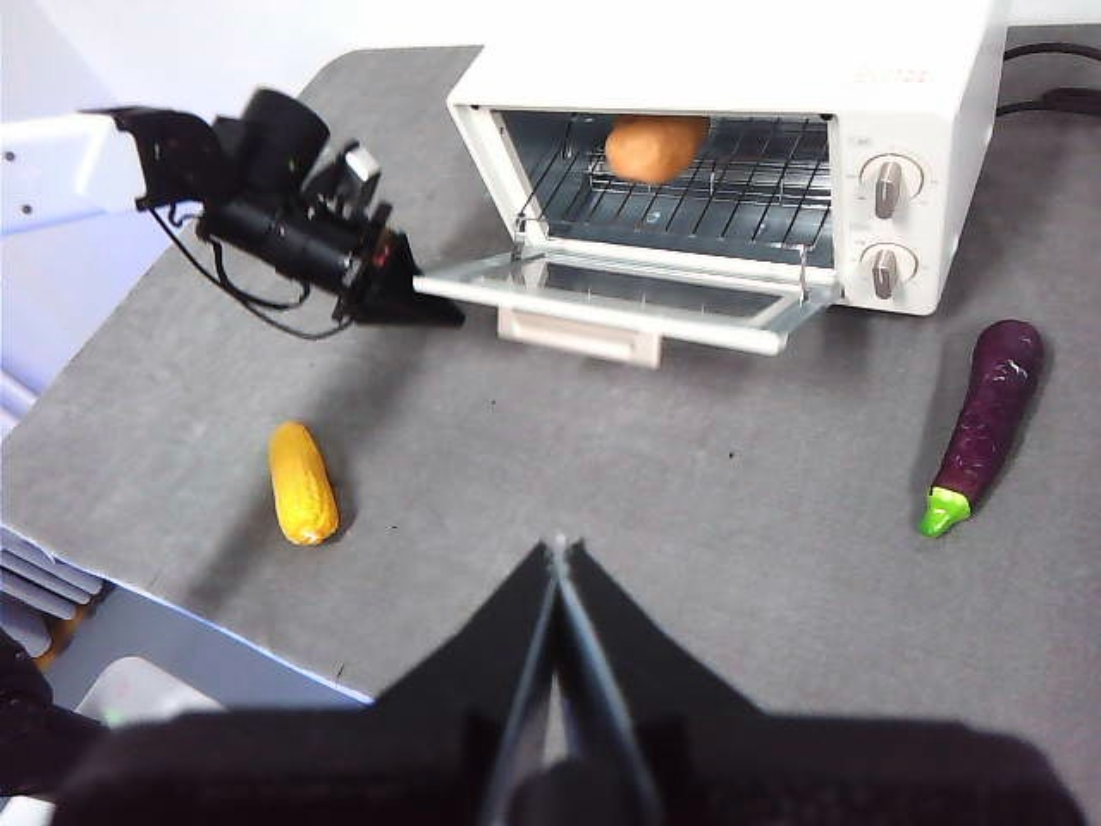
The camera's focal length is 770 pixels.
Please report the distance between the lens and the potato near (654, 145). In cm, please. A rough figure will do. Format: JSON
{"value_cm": 57}
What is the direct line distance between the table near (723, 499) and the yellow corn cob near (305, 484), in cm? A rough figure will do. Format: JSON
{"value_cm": 34}
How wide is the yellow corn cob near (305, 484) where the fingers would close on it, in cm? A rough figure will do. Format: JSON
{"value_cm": 5}
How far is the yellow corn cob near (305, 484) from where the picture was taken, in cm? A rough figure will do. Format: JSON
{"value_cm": 64}
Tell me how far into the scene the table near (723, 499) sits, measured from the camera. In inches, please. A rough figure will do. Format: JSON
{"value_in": 22}
